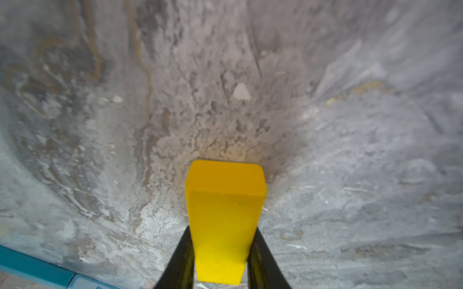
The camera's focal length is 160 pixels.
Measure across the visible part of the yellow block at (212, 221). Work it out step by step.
Actual span ≈ 2.9 cm
Edges: (189, 220), (256, 225)
Apparent span = √((256 - 189)² + (225 - 220)²) = 67 px
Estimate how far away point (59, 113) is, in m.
0.068
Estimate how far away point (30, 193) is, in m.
0.110
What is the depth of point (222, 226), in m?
0.072
